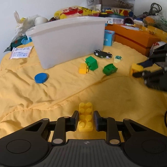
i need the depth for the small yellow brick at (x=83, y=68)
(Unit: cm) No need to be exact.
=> That's 25 cm.
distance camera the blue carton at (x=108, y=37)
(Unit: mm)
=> About 371 mm.
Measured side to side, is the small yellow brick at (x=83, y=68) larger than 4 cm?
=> Nope.
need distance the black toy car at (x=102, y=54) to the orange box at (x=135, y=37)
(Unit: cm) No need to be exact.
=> Around 19 cm.
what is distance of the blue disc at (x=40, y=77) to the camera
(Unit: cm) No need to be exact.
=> The camera is 24 cm from the blue disc at (x=40, y=77).
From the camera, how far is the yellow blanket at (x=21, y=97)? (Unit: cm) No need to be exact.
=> Looks like 20 cm.
